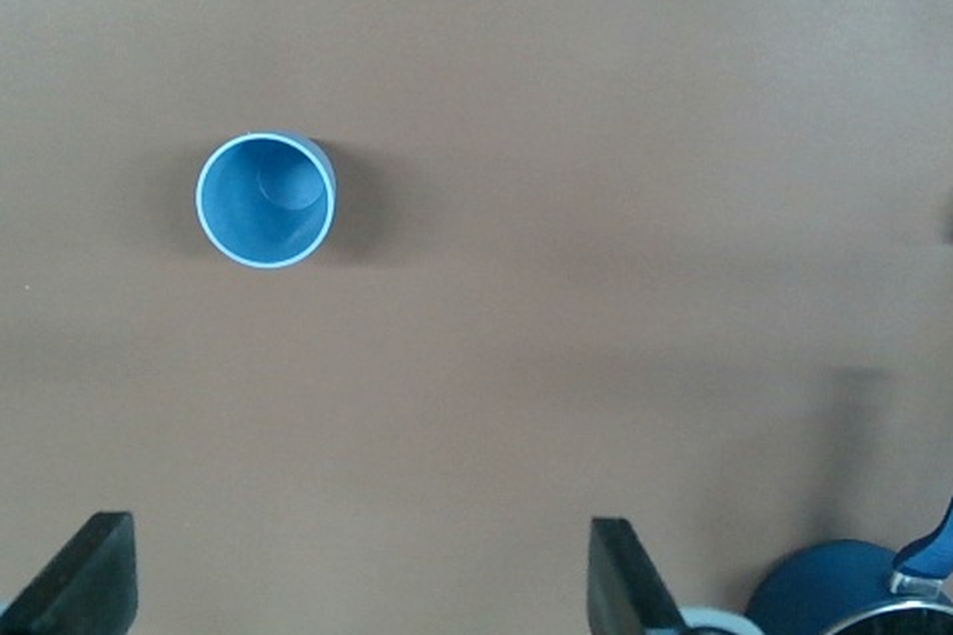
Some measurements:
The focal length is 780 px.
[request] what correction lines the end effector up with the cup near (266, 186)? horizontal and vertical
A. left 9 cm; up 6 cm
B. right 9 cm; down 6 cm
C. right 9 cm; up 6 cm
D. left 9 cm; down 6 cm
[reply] A.
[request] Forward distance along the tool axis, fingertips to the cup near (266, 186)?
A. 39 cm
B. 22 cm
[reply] A.
